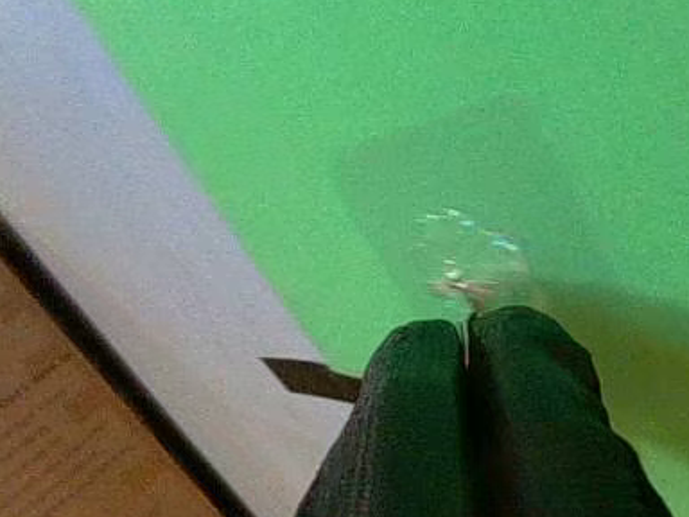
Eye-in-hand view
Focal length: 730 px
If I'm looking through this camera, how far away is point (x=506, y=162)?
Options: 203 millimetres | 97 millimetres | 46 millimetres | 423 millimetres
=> 97 millimetres
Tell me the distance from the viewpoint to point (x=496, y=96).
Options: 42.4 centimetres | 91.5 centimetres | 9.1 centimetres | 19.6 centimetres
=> 9.1 centimetres
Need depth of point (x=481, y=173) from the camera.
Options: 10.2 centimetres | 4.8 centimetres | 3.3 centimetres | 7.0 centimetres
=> 10.2 centimetres
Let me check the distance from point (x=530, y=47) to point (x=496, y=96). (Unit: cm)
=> 1.0 centimetres
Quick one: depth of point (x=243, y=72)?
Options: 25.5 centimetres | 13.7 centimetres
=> 13.7 centimetres
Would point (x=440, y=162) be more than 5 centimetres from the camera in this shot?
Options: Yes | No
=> Yes
